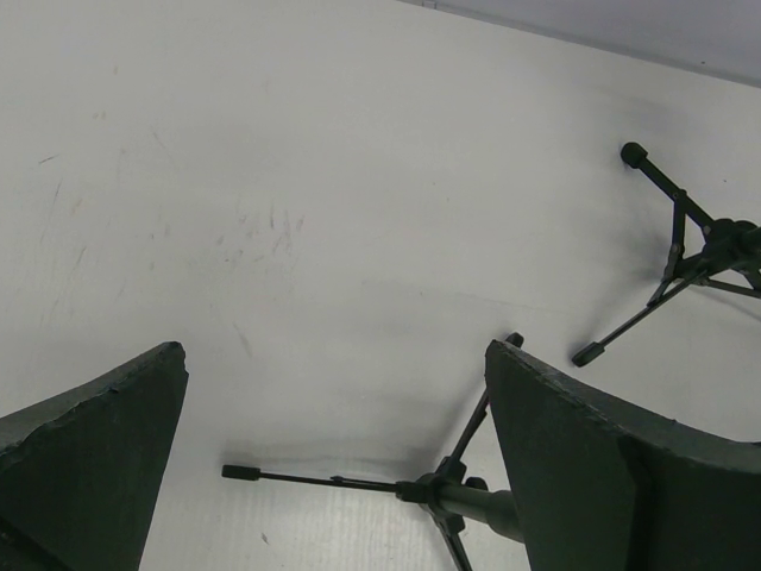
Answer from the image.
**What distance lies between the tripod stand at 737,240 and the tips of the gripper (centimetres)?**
31.8 cm

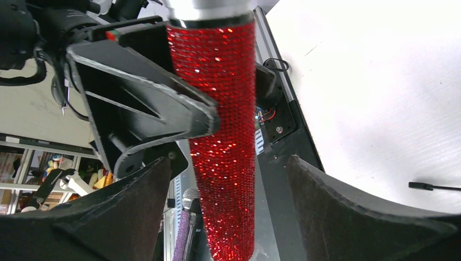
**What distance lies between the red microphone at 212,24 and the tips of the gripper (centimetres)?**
8.3 cm

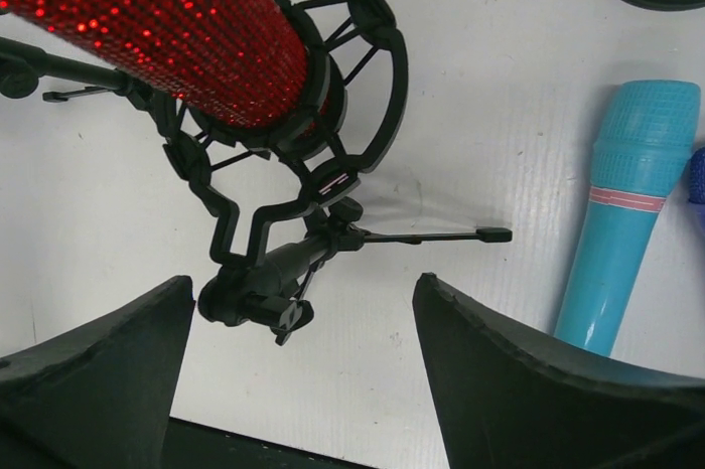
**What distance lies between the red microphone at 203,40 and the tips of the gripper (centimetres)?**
8.3 cm

